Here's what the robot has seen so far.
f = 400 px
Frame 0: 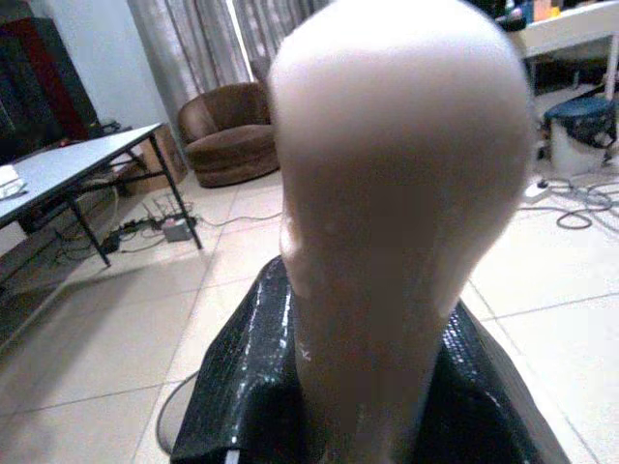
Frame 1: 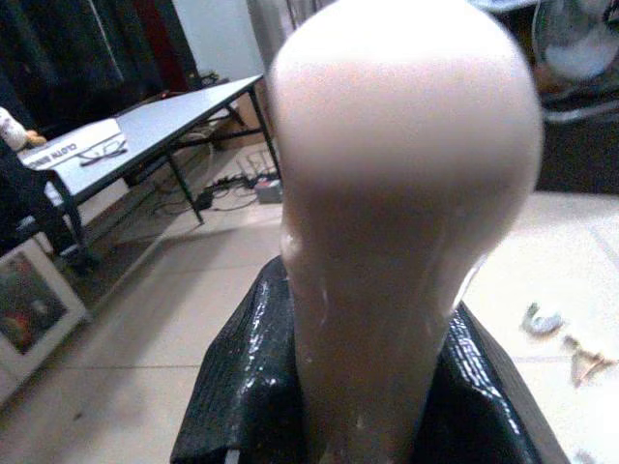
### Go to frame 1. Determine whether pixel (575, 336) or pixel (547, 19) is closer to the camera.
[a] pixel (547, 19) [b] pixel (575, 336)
[b]

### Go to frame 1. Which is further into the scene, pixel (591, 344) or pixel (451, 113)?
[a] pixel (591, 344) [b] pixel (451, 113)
[a]

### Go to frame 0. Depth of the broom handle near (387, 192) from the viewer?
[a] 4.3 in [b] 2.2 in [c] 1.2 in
[b]

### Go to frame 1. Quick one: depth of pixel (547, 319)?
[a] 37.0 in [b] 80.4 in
[a]

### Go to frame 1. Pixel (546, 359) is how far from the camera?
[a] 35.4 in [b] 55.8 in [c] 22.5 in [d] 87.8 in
[a]

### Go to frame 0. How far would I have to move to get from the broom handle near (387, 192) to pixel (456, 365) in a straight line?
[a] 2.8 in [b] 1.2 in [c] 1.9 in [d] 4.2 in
[b]

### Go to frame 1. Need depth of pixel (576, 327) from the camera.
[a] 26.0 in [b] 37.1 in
[b]

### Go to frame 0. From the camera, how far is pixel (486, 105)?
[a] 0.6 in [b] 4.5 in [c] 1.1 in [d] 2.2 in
[d]

